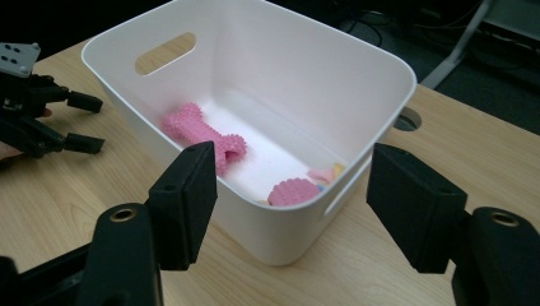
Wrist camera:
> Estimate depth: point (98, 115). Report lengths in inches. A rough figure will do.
Around 16 inches
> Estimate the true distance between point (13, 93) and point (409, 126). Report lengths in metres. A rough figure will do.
Around 0.48 metres
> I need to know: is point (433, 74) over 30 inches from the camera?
Yep
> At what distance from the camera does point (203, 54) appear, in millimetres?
Around 360 millimetres
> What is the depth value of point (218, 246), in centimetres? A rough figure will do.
Around 29 centimetres
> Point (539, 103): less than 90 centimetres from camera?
Nope
